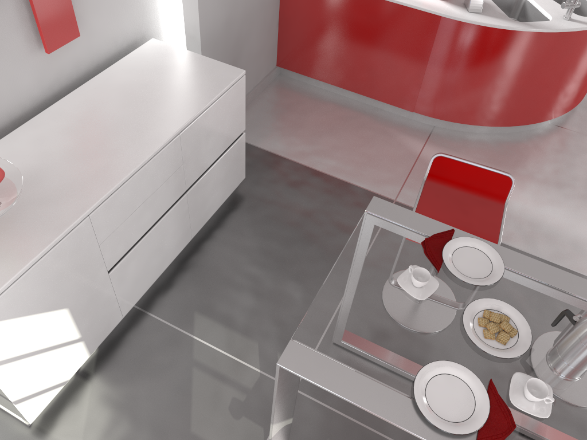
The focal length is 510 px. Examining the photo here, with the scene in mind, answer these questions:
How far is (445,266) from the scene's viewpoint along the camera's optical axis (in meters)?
1.76

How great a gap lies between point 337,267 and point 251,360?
1.05 m

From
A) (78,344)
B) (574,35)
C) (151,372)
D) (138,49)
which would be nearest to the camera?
(78,344)

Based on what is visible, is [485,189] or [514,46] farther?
[514,46]

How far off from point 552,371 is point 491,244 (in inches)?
19.4

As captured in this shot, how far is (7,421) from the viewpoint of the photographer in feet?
7.44

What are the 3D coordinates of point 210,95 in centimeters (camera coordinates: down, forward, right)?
(-62, 254, -42)

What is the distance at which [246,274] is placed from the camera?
2.90m

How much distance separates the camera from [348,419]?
7.83ft

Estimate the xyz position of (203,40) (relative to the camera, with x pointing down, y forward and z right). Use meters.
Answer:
(-1.09, 3.11, -0.55)

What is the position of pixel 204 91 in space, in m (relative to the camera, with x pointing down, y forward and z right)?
(-0.65, 2.57, -0.45)

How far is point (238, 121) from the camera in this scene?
9.48 feet

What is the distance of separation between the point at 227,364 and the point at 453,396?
1.35 m

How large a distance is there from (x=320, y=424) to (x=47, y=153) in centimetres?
171

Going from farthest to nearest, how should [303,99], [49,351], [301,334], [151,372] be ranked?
[303,99], [151,372], [49,351], [301,334]

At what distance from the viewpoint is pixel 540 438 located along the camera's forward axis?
138 centimetres

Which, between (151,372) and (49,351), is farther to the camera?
(151,372)

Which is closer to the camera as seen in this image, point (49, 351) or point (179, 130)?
point (49, 351)

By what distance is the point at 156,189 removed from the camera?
7.77 feet

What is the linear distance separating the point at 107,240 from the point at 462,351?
148 cm

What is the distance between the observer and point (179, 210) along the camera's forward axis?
2.65m

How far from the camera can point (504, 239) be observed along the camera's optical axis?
3228mm

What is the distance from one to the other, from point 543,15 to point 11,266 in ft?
11.7
